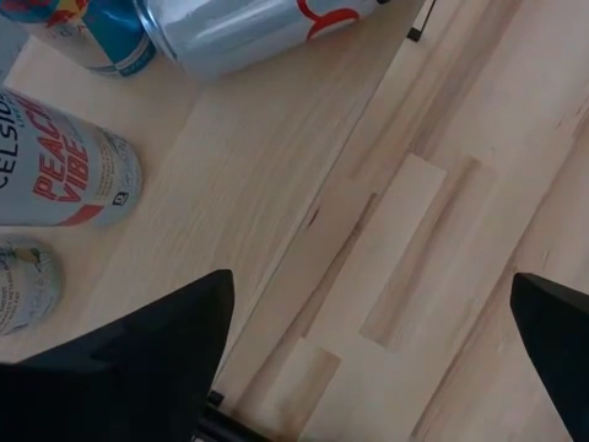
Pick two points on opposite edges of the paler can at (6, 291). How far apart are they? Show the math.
Physical span ≈ 5.0 cm
Edges: (6, 236), (6, 333)
Apparent span = 333 - 236 = 97 px
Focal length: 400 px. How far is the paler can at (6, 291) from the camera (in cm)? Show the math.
Distance = focal length · physical span / apparent span = 400 · 5.0 / 97 = 20.6 cm
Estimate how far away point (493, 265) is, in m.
0.384
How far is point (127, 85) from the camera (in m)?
0.233
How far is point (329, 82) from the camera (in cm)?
23.6
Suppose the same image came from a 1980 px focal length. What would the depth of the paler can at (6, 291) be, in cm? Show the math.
Distance = focal length · physical span / apparent span = 1980 · 5.0 / 97 = 102.1 cm
